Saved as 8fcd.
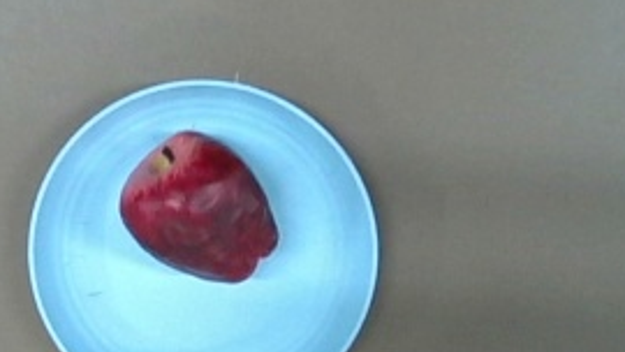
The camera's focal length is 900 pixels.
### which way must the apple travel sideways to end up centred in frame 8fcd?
right

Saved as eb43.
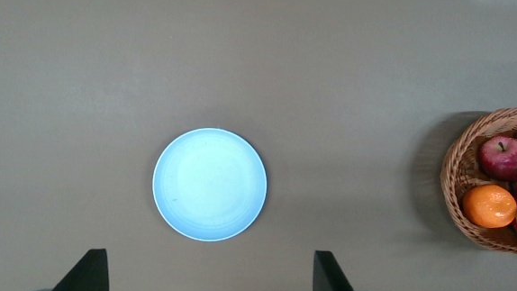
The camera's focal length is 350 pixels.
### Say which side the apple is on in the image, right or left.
right

